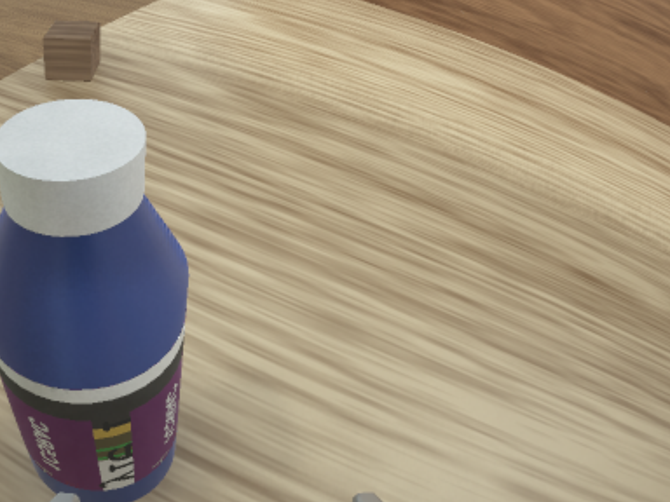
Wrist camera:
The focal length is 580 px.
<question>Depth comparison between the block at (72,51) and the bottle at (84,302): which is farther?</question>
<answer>The block</answer>
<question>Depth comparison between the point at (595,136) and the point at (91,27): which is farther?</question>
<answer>The point at (595,136)</answer>
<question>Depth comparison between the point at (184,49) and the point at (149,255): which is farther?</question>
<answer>The point at (184,49)</answer>
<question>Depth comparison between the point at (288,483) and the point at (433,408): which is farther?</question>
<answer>The point at (433,408)</answer>
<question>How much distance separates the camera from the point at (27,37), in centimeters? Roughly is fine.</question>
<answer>197 cm</answer>
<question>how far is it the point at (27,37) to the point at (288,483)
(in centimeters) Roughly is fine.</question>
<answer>234 cm</answer>
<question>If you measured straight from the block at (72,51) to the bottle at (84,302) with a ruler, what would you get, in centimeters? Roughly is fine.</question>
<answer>29 cm</answer>
